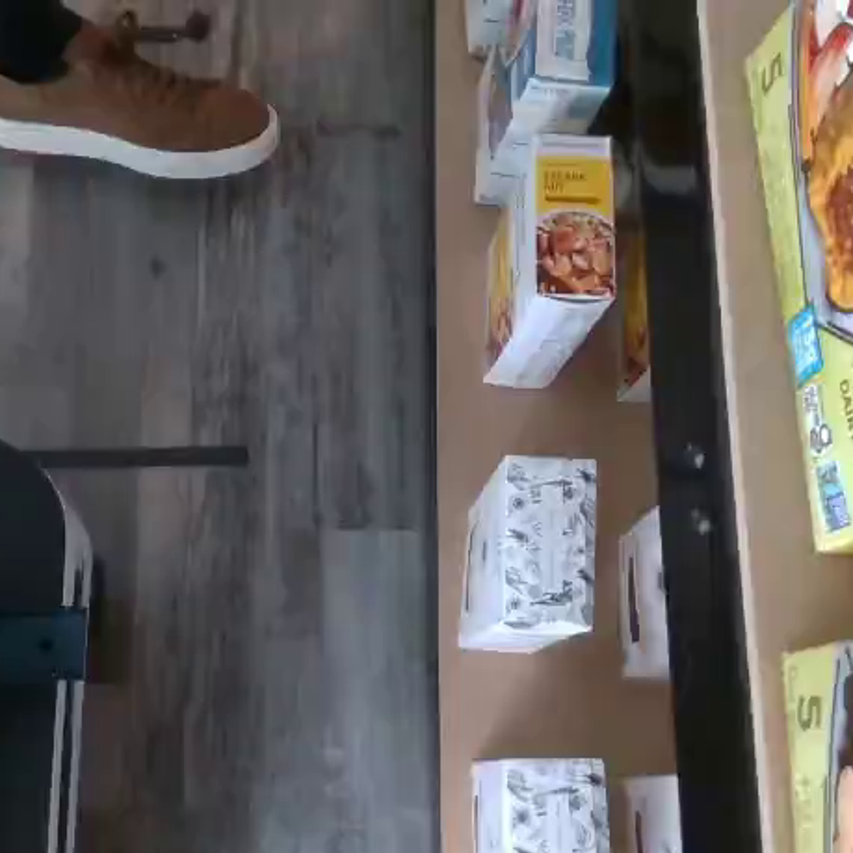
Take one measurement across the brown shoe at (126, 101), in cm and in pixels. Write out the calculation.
True size ≈ 9.8 cm
Endpoints: (115, 163), (135, 55)
Apparent size = √((135 − 115)² + (163 − 55)²) = 110 px
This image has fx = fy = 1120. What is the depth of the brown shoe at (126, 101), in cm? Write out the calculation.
Depth = focal length × true size ÷ apparent size = 1120 × 9.8 ÷ 110 = 99.8 cm
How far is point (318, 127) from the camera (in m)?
1.125
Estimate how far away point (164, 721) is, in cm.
99.3
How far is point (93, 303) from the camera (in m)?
1.082
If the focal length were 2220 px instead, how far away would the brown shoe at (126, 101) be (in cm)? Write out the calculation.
Depth = focal length × true size ÷ apparent size = 2220 × 9.8 ÷ 110 = 197.8 cm
